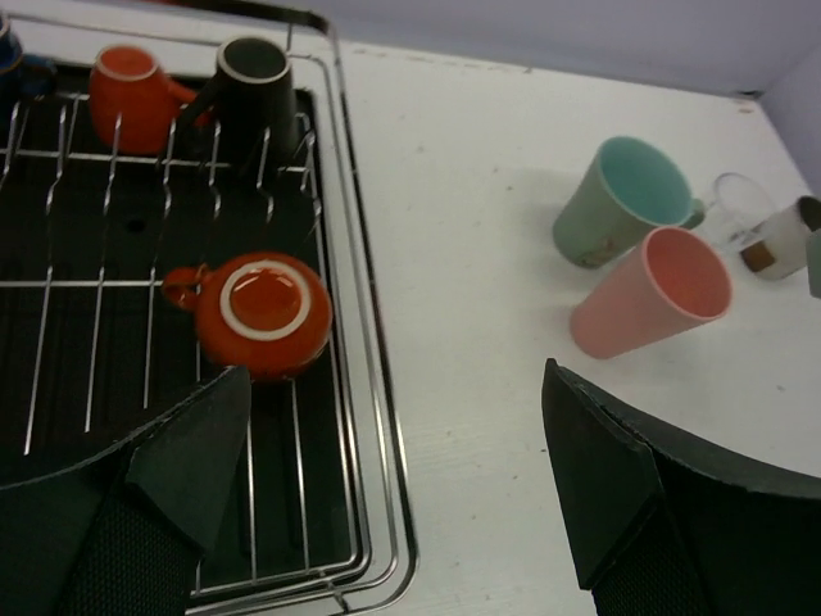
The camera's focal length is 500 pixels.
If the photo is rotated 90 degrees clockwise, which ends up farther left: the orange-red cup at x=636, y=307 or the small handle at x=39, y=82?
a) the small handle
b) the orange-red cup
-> b
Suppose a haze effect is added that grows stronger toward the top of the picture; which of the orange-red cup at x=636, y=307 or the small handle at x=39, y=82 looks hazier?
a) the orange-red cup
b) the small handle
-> b
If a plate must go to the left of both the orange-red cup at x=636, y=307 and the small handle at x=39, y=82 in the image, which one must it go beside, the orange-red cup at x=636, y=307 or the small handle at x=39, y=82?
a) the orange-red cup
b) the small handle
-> b
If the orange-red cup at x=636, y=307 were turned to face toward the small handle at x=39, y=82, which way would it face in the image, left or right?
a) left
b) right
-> a
